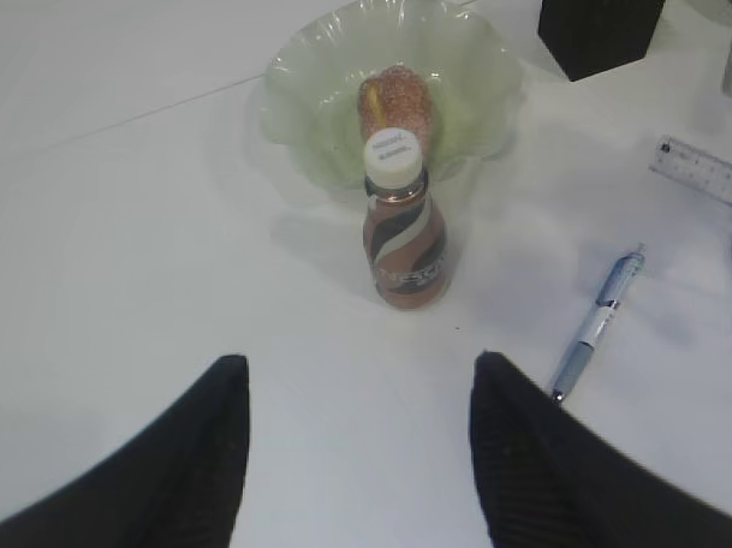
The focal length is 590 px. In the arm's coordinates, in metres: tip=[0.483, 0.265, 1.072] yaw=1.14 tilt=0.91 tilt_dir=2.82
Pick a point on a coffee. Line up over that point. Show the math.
Coffee: pixel (405, 230)
Going straight down, the gripper lands at: (417, 530)
Error right in the picture ≈ 0.005 m (measured parallel to the ground, though from here the point appears left of the landing spot)
Error up in the picture ≈ 0.153 m
Picture right, in the arm's axes = (cos(yaw), sin(yaw)) = (cos(1.14), sin(1.14)) = (0.418, 0.909)
Picture up, in the arm's axes = (-sin(yaw), cos(yaw)) = (-0.909, 0.418)
Move = error right × picture right + error up × picture up = 0.005 × (0.418, 0.909) + 0.153 × (-0.909, 0.418) = (-0.137, 0.068) m
Target = tip + move = (0.483, 0.265) + (-0.137, 0.068) = (0.346, 0.333) m
Distance to move = √((-0.137)² + 0.068²) = 0.153 m
Lined up already (within 0.02 m)? 0.153 ≥ 0.02, so no
